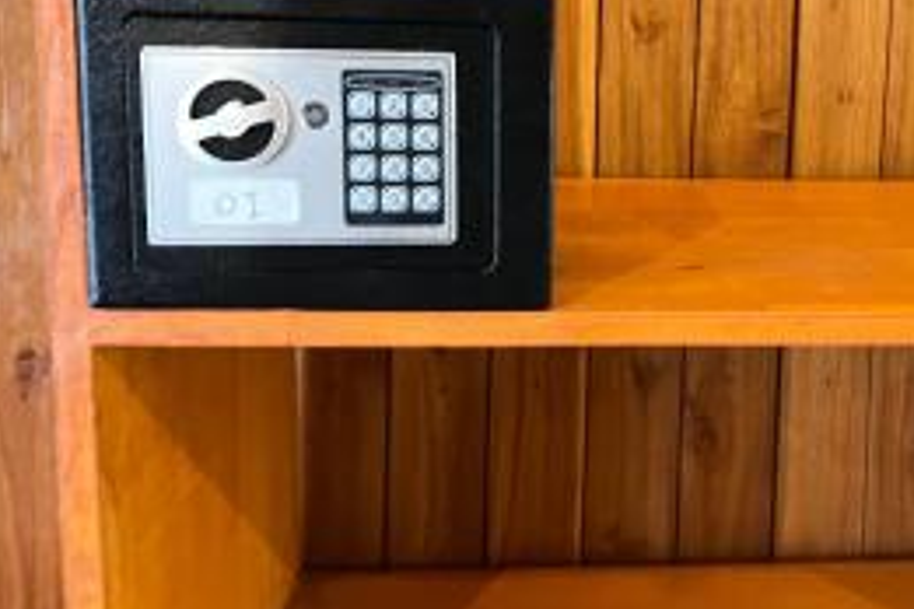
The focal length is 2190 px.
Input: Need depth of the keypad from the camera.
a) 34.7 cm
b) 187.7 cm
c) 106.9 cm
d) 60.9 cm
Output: c) 106.9 cm
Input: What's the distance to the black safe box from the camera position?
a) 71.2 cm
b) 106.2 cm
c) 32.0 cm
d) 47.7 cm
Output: b) 106.2 cm
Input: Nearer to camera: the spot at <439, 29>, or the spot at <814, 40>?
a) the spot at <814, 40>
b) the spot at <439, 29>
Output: b) the spot at <439, 29>
